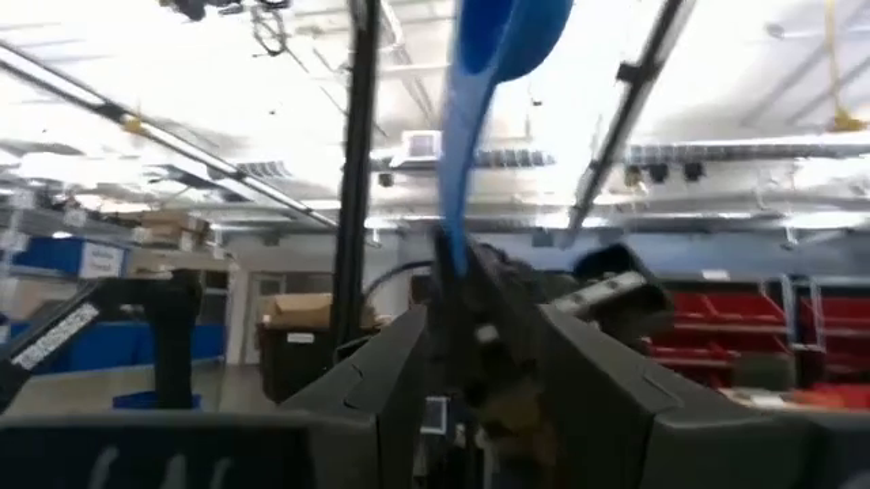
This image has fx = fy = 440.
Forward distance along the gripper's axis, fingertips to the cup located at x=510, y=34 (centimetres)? Roughly 3.9cm.
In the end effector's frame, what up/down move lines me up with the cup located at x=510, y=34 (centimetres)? Up: 6.8cm.
